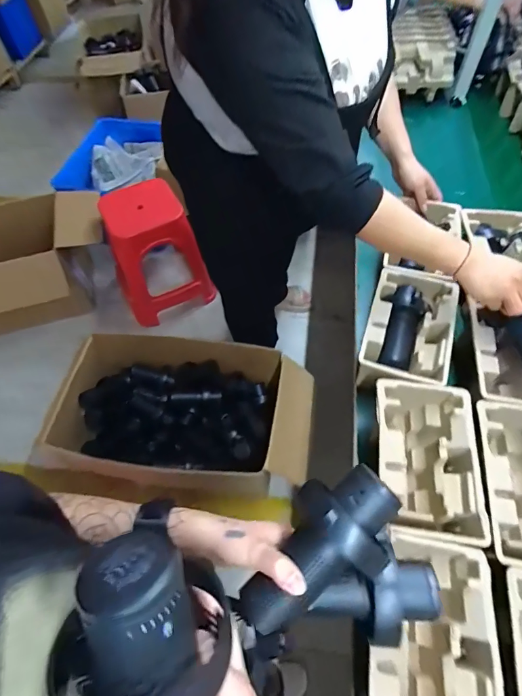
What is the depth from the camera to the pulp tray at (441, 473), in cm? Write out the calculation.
Opposite edges: (419, 383), (442, 540)
Physical size across the view ≈ 24.4 cm
Apparent size = √((442 - 419)² + (540 - 383)²) = 159 px
Focal length ≈ 380 px
Depth = focal length · physical size / apparent size = 380 · 24.4 / 159 = 58.3 cm
